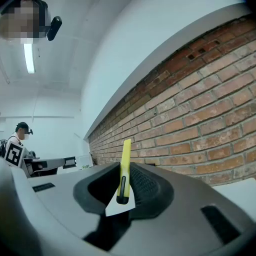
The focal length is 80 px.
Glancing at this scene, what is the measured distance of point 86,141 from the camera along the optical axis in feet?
6.181

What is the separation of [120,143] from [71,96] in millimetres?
2510

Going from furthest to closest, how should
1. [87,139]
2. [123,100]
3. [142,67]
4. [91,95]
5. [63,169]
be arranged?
[87,139] → [63,169] → [91,95] → [123,100] → [142,67]

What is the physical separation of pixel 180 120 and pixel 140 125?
0.265 meters

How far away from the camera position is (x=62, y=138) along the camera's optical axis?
5.226 feet

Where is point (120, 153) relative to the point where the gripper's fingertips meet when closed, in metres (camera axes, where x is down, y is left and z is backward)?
(0.205, 0.063, -0.615)

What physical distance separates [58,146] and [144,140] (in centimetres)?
216.6

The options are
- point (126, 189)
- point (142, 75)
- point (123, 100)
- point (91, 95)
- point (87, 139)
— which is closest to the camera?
point (126, 189)

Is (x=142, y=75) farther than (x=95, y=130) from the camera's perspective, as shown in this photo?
No

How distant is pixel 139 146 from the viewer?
0.538m

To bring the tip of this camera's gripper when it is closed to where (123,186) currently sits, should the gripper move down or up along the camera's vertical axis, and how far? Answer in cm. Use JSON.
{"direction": "down", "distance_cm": 3.2}

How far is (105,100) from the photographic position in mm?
641

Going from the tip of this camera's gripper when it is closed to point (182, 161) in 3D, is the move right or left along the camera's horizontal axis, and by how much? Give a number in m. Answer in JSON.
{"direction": "right", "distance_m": 0.282}

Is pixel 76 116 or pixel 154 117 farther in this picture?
pixel 76 116

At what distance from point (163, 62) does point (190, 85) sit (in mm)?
232

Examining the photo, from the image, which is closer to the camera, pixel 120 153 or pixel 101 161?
pixel 120 153

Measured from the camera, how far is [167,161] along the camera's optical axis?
37.2 cm

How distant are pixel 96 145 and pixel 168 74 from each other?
1.431m

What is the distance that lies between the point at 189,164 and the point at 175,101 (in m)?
0.321

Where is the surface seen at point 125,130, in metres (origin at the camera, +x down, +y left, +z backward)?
(0.020, 0.020, -0.656)

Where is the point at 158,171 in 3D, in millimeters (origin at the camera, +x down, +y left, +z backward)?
(50, -35, -77)

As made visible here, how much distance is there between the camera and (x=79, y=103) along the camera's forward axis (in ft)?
7.039

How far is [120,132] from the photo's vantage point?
2.352 feet

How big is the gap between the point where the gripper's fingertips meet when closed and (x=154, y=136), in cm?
37.5

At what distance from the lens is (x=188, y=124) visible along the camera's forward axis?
29.6 cm

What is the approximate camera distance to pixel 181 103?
1.028ft

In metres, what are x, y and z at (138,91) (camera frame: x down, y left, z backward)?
(-0.278, -0.078, -0.529)
